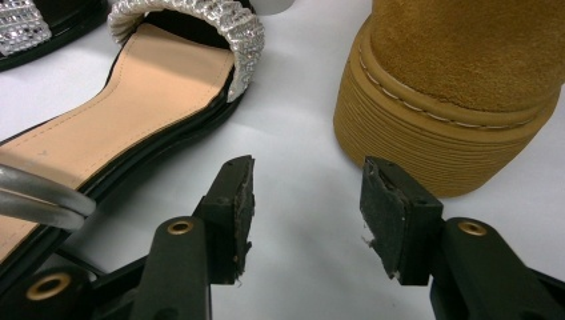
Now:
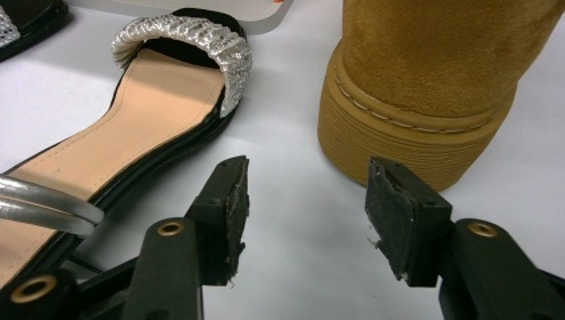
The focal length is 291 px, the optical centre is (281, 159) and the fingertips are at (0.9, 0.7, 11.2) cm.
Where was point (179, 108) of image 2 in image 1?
[182, 90]
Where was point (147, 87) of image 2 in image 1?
[147, 65]
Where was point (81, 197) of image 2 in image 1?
[70, 185]
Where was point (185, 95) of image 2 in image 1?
[190, 75]
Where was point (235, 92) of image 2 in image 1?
[244, 75]
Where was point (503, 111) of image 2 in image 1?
[550, 108]
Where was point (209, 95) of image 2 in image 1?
[216, 77]
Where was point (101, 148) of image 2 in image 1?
[95, 130]
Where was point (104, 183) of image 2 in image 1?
[97, 169]
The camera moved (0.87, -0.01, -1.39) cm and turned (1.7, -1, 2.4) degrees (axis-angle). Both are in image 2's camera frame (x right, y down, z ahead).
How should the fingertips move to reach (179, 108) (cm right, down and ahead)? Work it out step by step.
Match in image 1: (182, 90)
Lens distortion: small
With the camera's turn undone = (182, 90) rotated by (-1.7, 1, -2.4) degrees = (186, 103)
Shift in x = 186 − 179 = 7 px, too small to triangulate
Depth ≈ 17.1 cm
Right of the camera = (x − centre x) × depth / focal length = (179 − 281) × 17.1 / 291 = -6.0 cm
Down from the camera = (y − centre y) × depth / focal length = (108 − 159) × 17.1 / 291 = -3.0 cm
Offset = (right, down, depth) − fingertips = (-6.0, -3.0, 17.1) − (0.9, 0.7, 11.2) = (-6.9, -3.7, 5.9) cm
Between the fingers? no
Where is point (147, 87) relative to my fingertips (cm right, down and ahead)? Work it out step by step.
Match in image 1: (147, 65)
Lens distortion: small
With the camera's turn undone = (147, 65) rotated by (-1.7, 1, -2.4) degrees = (151, 81)
Shift in y = 81 − 87 = -6 px, too small to triangulate
Depth ≈ 18.5 cm
Right of the camera = (x − centre x) × depth / focal length = (147 − 281) × 18.5 / 291 = -8.5 cm
Down from the camera = (y − centre y) × depth / focal length = (87 − 159) × 18.5 / 291 = -4.6 cm
Offset = (right, down, depth) − fingertips = (-8.5, -4.6, 18.5) − (0.9, 0.7, 11.2) = (-9.4, -5.3, 7.3) cm
Between the fingers? no
